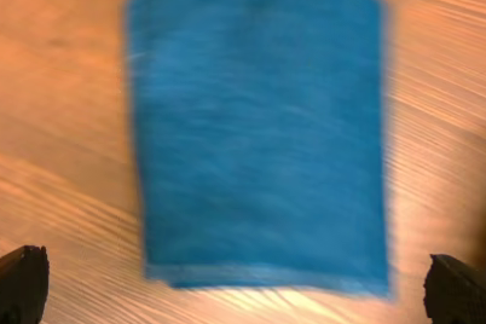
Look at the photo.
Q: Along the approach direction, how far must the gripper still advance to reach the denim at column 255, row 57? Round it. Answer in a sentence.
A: Only counting the approach direction, the denim at column 255, row 57 is forward of the fingertip plane by 29 cm.
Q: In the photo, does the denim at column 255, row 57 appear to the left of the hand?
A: no
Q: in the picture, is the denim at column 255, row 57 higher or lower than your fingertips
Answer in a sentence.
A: In the picture, the denim at column 255, row 57 appears higher than the fingertips.
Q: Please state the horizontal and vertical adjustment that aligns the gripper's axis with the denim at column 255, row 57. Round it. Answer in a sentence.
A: To line the gripper up with the denim at column 255, row 57 in its own frame, it should move 2 cm to the right and 3 cm down.
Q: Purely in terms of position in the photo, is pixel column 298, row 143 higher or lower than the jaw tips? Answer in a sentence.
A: In the photo, pixel column 298, row 143 appears higher than the jaw tips.
